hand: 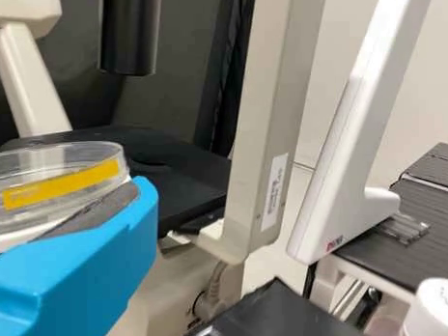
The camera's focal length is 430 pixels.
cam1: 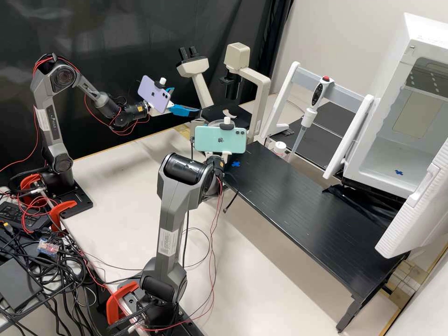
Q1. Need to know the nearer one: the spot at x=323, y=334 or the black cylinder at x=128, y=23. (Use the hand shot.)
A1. The spot at x=323, y=334

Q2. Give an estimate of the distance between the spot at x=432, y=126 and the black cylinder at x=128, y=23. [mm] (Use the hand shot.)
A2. 755 mm

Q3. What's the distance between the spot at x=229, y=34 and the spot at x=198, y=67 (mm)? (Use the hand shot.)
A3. 121 mm

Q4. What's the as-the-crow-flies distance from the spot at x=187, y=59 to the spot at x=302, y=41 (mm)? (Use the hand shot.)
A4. 829 mm

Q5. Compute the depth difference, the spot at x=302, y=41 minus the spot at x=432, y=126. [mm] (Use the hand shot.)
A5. -645 mm

